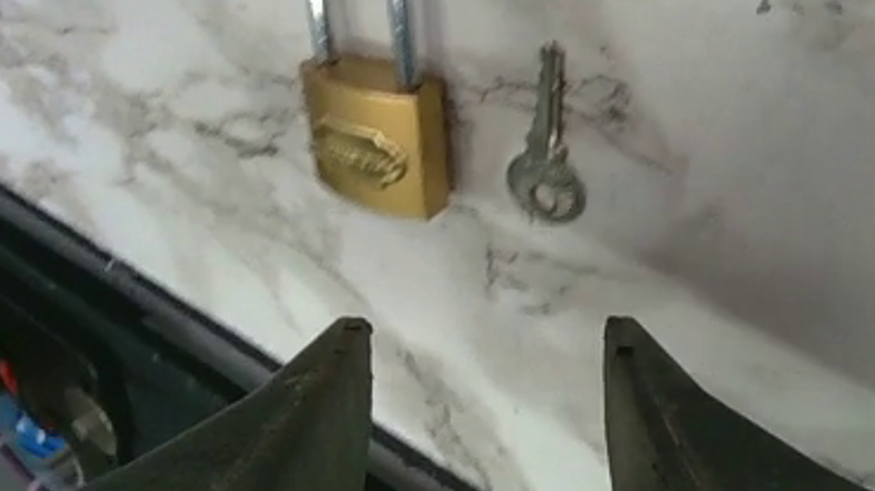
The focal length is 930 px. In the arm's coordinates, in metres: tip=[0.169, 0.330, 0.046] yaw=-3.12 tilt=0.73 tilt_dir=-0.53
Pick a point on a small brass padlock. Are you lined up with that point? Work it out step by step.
Small brass padlock: pixel (373, 119)
Spot straight below the gripper: (590, 258)
Error right in the picture ≈ -0.040 m
Error up in the picture ≈ 0.022 m
Picture right, in the arm's axes = (cos(yaw), sin(yaw)) = (cos(-3.12), sin(-3.12)) = (-1.000, -0.022)
Picture up, in the arm's axes = (-sin(yaw), cos(yaw)) = (0.022, -1.000)
Move = error right × picture right + error up × picture up = -0.040 × (-1.000, -0.022) + 0.022 × (0.022, -1.000) = (0.040, -0.021) m
New position = tip + move = (0.169, 0.330) + (0.040, -0.021) = (0.209, 0.309) m
Length of the move = √(0.040² + (-0.021)²) = 0.045 m
Lined up (within 0.02 m)? 0.045 ≥ 0.02, so no
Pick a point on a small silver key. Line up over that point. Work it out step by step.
Small silver key: pixel (548, 141)
Spot straight below the gripper: (590, 258)
Error right in the picture ≈ -0.009 m
Error up in the picture ≈ 0.022 m
Picture right, in the arm's axes = (cos(yaw), sin(yaw)) = (cos(-3.12), sin(-3.12)) = (-1.000, -0.022)
Picture up, in the arm's axes = (-sin(yaw), cos(yaw)) = (0.022, -1.000)
Move = error right × picture right + error up × picture up = -0.009 × (-1.000, -0.022) + 0.022 × (0.022, -1.000) = (0.009, -0.022) m
New position = tip + move = (0.169, 0.330) + (0.009, -0.022) = (0.178, 0.308) m
Length of the move = √(0.009² + (-0.022)²) = 0.024 m
Already lined up (within 0.02 m)? 0.024 ≥ 0.02, so no
